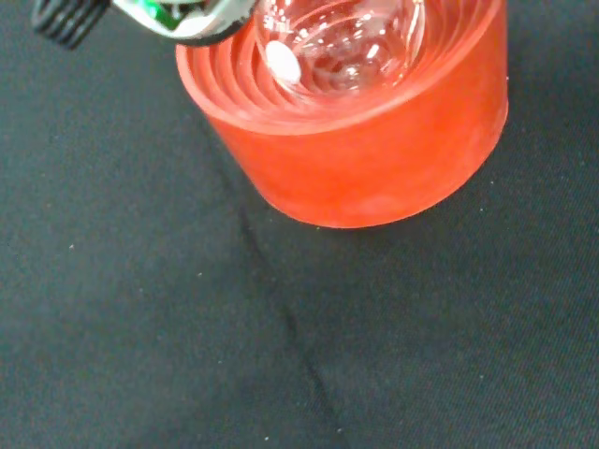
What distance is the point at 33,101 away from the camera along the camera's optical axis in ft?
0.852

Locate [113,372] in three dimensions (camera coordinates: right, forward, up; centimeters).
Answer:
(-6.0, 18.5, -4.7)

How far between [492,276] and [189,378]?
0.096m

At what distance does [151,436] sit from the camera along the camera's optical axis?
17.1cm

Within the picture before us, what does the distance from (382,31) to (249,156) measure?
5.1 centimetres

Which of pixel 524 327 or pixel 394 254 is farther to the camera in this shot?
pixel 394 254

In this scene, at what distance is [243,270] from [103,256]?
0.184 ft

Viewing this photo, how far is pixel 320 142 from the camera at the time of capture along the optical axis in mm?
144

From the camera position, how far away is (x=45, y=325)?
0.201m

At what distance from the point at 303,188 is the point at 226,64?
0.150 ft

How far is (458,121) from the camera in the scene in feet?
0.503

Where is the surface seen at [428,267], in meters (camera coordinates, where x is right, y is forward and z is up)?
(0.038, 0.171, -0.012)

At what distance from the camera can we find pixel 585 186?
6.65 inches

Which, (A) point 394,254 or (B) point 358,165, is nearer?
(B) point 358,165

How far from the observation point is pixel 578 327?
0.152 m

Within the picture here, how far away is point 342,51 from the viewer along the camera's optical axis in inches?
6.38

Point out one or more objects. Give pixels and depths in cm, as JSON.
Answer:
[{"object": "stand", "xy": [375, 158], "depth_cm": 15.1}]

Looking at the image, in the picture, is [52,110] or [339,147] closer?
[339,147]
